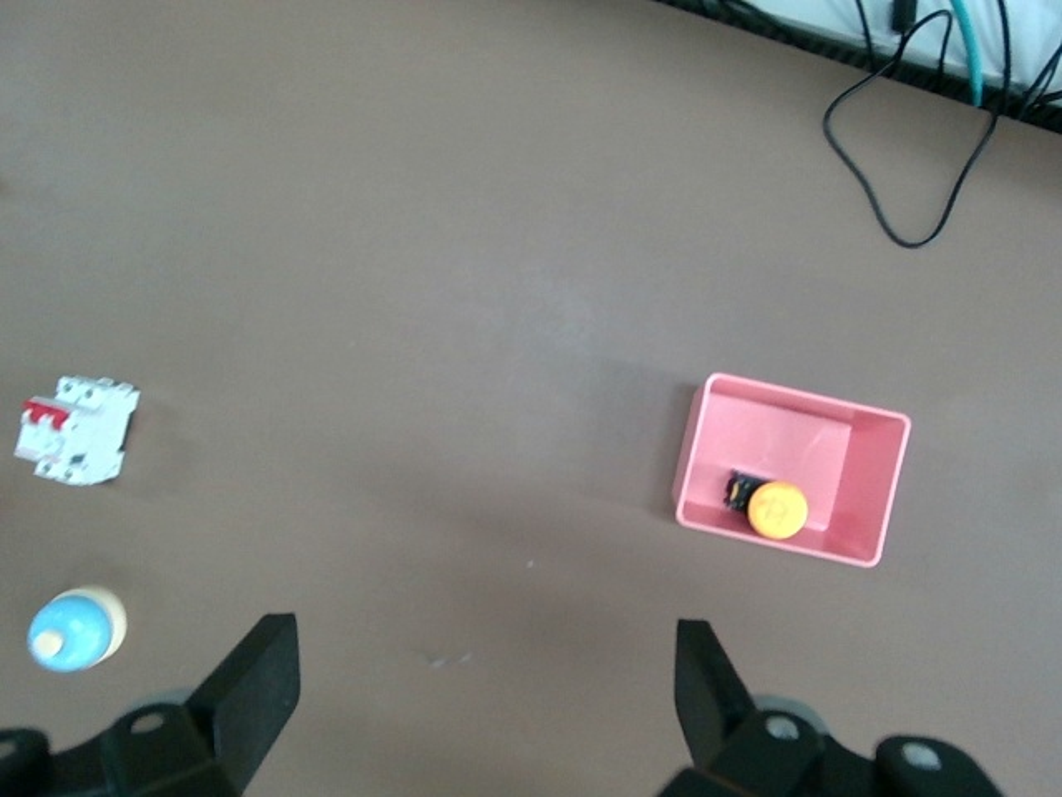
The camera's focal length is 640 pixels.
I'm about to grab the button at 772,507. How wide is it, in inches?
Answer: 1.5 inches
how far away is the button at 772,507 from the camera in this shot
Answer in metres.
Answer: 0.433 metres
